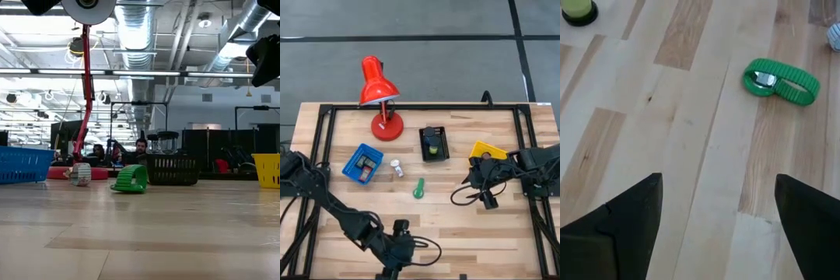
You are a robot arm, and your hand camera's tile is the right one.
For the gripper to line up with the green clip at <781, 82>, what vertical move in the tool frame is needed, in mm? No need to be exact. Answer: 18 up
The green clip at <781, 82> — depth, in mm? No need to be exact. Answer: 285
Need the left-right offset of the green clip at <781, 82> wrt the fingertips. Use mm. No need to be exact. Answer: 86 to the right
